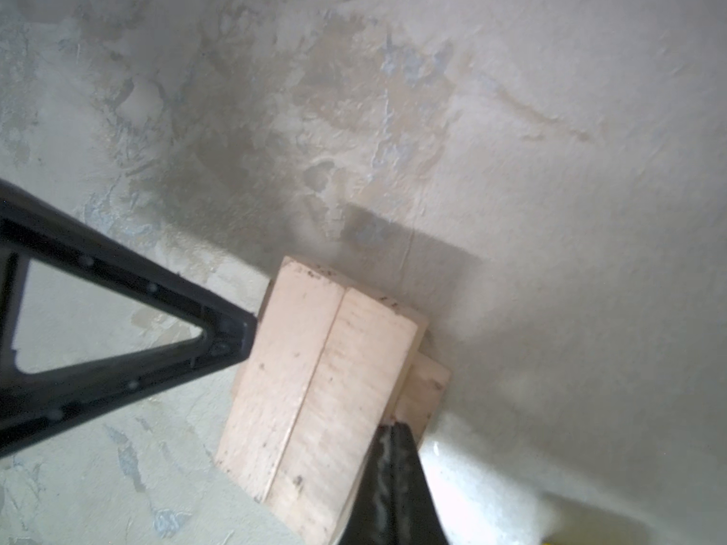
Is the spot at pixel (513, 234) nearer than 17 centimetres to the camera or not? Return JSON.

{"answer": true}

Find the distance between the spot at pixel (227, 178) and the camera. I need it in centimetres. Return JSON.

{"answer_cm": 15.9}

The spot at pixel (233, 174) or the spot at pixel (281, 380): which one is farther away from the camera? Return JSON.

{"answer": "spot at pixel (233, 174)"}

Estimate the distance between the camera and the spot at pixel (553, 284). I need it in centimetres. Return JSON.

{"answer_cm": 9.9}

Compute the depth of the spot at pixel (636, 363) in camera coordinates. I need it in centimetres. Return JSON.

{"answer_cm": 8.9}

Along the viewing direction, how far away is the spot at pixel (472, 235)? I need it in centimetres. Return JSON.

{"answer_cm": 11.0}

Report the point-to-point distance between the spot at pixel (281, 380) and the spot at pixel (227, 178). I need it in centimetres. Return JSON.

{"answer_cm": 9.8}

